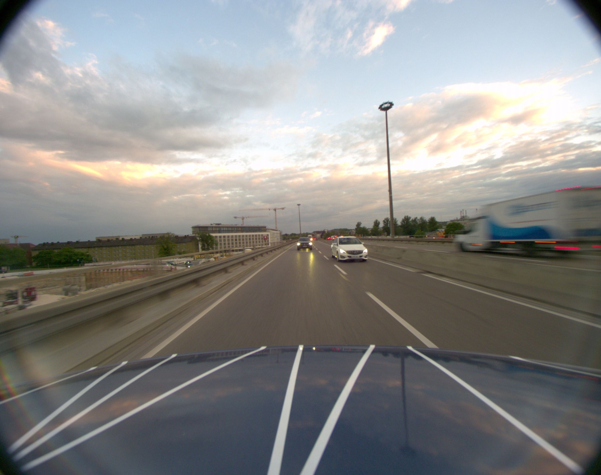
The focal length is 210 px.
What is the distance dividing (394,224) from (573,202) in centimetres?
4160

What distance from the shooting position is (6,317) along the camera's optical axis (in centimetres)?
2904

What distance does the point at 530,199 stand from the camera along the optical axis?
33.4 feet

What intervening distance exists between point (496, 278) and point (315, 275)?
5.87 metres

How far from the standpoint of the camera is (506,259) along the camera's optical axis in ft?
35.6

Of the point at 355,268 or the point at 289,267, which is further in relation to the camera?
the point at 289,267

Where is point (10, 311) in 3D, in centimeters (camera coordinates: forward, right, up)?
(3012, -4158, -1018)

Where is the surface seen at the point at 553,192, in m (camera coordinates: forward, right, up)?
(9.30, 11.11, 2.08)

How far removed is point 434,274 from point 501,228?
7374 millimetres

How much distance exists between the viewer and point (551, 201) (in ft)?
30.8

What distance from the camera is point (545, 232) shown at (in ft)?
31.7

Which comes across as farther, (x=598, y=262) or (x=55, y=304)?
(x=55, y=304)

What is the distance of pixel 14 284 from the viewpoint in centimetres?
6251

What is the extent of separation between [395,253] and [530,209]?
643cm

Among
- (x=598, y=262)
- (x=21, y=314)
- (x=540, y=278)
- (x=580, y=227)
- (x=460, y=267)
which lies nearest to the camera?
(x=540, y=278)

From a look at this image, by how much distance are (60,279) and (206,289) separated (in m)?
105

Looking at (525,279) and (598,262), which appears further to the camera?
(598,262)

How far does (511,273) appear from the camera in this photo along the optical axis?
5.79 m

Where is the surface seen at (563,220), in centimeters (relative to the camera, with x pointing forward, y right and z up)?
(895, 1111, 82)

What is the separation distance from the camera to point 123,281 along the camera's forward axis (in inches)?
2425

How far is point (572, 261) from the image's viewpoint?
884cm

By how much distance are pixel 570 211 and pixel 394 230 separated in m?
41.4

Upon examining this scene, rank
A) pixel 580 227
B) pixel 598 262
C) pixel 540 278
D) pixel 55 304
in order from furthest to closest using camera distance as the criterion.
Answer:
pixel 55 304, pixel 598 262, pixel 580 227, pixel 540 278
